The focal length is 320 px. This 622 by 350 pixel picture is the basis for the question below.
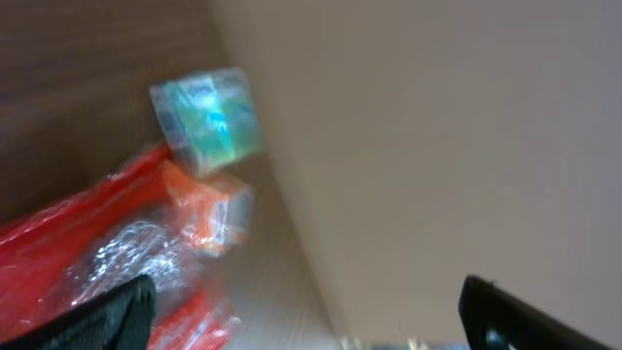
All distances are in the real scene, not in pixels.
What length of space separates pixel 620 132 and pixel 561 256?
14.1 cm

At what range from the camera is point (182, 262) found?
23.1cm

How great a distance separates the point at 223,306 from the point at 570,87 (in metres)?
0.359

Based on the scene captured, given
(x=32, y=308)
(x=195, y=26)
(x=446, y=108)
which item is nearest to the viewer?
(x=32, y=308)

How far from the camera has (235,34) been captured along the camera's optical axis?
1.056 ft

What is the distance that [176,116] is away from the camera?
0.239m

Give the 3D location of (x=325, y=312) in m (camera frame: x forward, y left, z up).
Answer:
(0.474, -0.026, -0.208)

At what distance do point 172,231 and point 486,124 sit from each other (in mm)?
299

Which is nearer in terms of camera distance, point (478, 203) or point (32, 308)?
point (32, 308)

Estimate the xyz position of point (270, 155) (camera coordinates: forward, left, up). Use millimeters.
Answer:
(364, 43, 22)

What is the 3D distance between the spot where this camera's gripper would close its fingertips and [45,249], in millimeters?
139

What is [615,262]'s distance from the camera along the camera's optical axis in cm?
32.7

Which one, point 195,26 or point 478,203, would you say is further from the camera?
point 478,203

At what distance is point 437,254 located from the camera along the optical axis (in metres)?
0.388

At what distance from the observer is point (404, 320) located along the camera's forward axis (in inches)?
17.87

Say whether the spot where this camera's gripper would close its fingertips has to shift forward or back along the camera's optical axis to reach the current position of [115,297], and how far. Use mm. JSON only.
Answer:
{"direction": "back", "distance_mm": 19}

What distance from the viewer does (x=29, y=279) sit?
0.474 ft

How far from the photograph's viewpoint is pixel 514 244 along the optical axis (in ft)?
1.152

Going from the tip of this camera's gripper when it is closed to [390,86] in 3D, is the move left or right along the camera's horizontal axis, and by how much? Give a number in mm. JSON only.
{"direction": "right", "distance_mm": 84}

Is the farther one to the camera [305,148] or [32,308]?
[305,148]

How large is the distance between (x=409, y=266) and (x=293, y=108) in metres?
0.251

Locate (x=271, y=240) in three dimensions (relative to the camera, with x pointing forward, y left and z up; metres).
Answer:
(0.353, 0.041, -0.074)

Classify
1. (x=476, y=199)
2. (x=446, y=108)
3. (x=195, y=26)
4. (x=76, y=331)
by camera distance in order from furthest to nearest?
(x=476, y=199) → (x=446, y=108) → (x=195, y=26) → (x=76, y=331)

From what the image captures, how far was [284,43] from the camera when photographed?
0.342 metres

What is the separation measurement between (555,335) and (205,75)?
0.917 feet

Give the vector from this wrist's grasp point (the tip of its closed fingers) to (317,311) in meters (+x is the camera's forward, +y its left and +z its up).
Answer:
(0.354, -0.013, -0.161)
